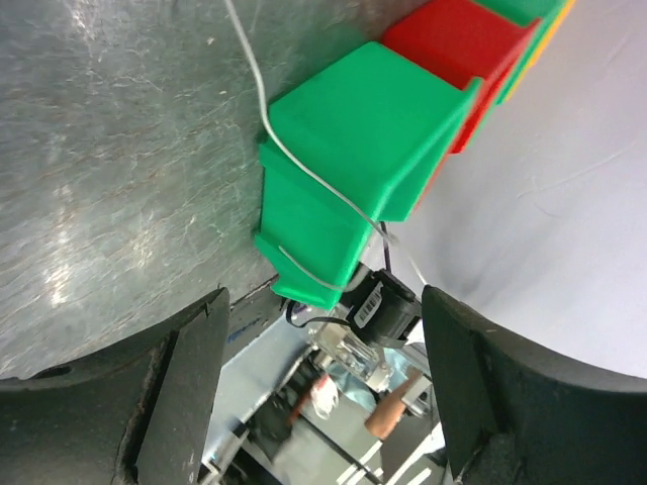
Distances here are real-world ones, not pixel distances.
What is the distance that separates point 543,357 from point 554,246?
0.710m

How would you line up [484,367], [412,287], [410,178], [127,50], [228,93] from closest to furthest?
[484,367]
[127,50]
[228,93]
[410,178]
[412,287]

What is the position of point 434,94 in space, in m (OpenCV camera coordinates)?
(0.059, -0.085, 0.224)

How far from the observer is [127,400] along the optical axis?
0.240ft

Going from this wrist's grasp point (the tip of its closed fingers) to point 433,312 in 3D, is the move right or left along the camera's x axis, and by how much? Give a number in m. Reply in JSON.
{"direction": "right", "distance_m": 0.037}

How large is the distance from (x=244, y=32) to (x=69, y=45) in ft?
0.235

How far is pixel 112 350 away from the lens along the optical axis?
0.087 meters

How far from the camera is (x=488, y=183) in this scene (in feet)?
2.335

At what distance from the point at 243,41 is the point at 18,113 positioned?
8.8 centimetres

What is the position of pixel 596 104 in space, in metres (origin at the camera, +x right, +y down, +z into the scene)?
(0.413, -0.215, 0.607)

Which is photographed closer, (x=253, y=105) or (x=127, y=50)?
(x=127, y=50)

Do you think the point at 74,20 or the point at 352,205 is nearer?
the point at 74,20

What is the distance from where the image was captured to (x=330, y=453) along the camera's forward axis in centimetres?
390.0

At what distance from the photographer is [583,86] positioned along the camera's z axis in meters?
0.607

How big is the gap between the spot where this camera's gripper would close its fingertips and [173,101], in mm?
94

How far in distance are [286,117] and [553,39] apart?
59.8cm

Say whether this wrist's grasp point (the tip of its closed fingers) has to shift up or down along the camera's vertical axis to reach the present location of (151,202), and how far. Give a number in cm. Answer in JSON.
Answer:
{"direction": "up", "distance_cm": 3.8}

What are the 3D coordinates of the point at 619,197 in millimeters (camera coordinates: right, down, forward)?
(466, -74, 631)

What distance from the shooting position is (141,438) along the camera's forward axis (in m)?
0.078

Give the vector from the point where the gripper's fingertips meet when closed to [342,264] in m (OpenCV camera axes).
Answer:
(0.010, -0.007, 0.097)

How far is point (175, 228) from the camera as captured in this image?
0.672 ft

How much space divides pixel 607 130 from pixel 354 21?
0.570 m

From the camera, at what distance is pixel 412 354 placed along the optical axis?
32.09 inches

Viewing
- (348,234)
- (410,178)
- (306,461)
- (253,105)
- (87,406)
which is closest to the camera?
(87,406)

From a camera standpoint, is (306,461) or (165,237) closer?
(165,237)

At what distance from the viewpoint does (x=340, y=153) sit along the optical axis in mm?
193

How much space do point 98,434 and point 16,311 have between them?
0.387ft
